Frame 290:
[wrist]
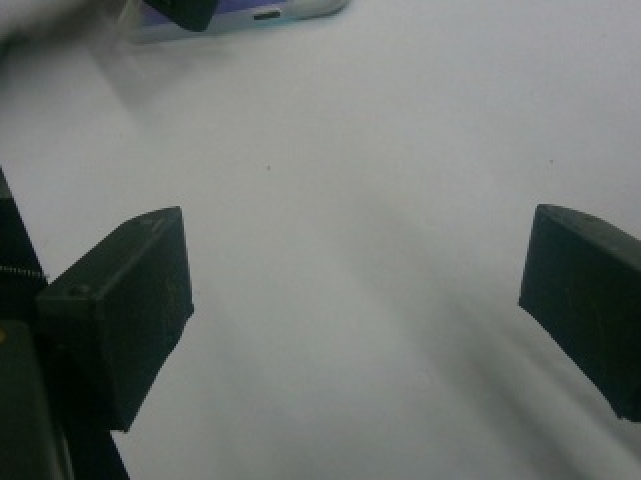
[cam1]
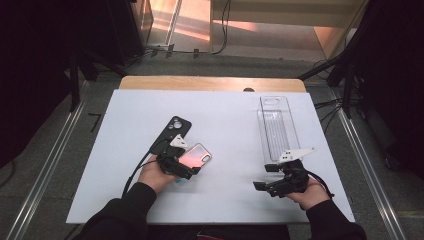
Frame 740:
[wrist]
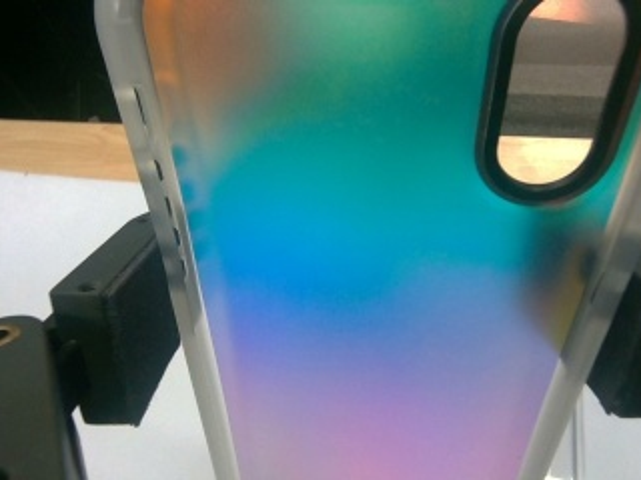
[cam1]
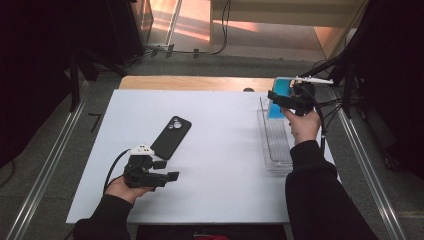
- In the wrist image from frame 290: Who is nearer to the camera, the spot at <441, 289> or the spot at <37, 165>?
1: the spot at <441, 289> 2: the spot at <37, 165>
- 1
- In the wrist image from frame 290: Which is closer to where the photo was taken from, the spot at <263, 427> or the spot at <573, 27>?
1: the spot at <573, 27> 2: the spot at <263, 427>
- 2
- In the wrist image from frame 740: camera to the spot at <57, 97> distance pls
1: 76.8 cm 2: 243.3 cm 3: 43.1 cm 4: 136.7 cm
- 4
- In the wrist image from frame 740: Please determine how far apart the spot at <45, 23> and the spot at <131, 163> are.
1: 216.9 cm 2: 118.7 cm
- 2
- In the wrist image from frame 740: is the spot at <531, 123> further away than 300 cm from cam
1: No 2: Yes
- 1
